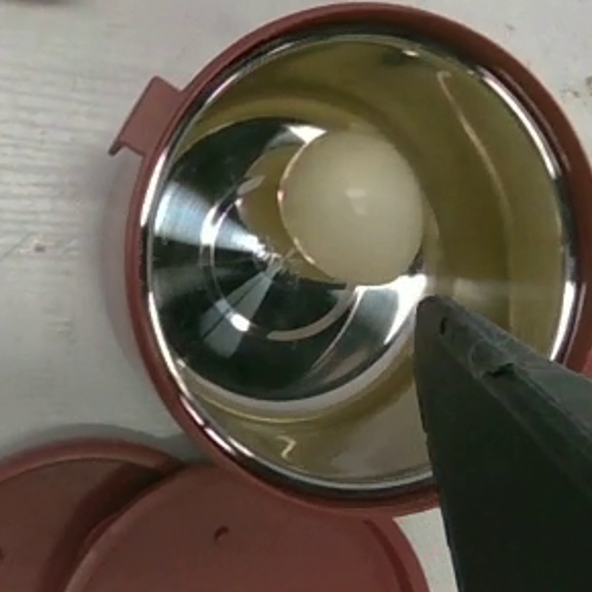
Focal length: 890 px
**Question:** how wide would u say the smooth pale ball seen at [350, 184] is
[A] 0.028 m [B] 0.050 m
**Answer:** B

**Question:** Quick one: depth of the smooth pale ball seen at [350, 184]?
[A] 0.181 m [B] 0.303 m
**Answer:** B

